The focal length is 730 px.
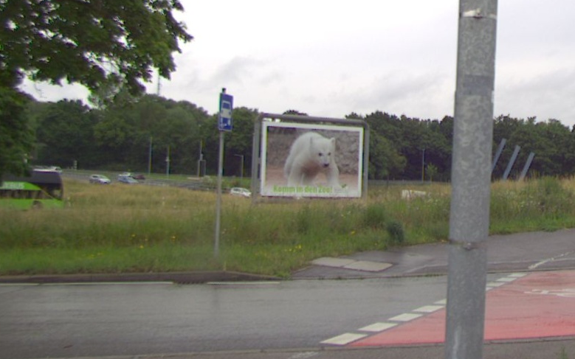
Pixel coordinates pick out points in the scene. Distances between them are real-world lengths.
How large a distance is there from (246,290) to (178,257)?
2.62 m

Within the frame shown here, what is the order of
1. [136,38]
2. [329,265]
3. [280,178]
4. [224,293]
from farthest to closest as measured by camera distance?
[280,178] > [136,38] > [329,265] > [224,293]

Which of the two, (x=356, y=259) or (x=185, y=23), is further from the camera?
(x=185, y=23)

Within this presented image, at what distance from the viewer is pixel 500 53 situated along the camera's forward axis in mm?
3166

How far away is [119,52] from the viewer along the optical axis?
1594 cm

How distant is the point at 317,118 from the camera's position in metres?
53.2

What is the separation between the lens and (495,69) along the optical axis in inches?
125

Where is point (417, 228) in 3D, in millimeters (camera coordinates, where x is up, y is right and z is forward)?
(-1096, 3007, 16749)

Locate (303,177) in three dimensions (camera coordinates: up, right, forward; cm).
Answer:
(16, 125, 5305)

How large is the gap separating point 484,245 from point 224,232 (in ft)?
18.0

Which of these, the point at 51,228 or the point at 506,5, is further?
the point at 51,228

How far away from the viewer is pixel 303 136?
174 ft

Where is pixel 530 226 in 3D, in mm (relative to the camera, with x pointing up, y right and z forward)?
(-1169, 6105, 17772)

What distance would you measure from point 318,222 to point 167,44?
5.20 metres

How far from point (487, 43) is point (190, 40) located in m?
16.8

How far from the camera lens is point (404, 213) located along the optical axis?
1862 cm

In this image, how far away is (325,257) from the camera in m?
14.3

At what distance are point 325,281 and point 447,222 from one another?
6970 mm

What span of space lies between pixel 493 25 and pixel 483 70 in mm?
196

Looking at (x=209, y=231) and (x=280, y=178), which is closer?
(x=209, y=231)

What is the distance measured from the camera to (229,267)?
496 inches

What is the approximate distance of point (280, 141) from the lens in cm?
5249

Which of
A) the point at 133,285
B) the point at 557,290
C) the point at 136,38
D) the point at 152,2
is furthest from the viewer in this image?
the point at 152,2
